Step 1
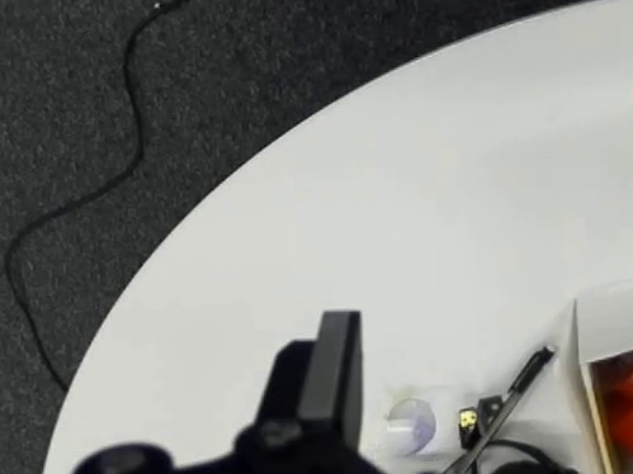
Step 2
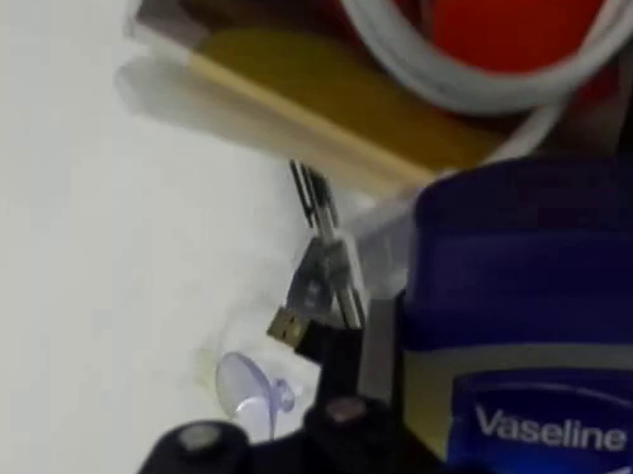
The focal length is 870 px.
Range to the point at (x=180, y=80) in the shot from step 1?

About 1407mm

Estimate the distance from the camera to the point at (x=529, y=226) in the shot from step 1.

About 573mm

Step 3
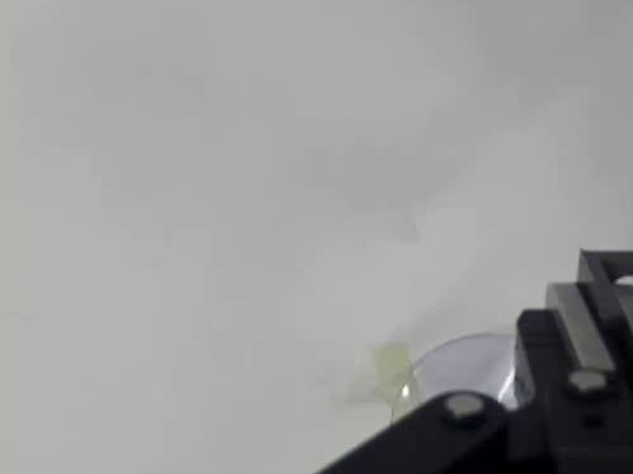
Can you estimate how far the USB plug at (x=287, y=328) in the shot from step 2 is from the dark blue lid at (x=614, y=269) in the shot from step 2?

About 201mm

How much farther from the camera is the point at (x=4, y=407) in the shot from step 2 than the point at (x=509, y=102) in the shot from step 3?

178mm

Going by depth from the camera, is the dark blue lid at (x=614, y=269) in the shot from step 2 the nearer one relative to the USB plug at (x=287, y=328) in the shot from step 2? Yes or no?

Yes

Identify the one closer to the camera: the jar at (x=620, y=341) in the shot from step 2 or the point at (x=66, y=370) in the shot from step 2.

The jar at (x=620, y=341) in the shot from step 2

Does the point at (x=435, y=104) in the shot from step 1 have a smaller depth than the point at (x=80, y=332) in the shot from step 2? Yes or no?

No

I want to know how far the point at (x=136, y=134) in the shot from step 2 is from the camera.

About 311mm

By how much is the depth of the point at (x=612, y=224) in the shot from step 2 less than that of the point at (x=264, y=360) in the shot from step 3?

91mm

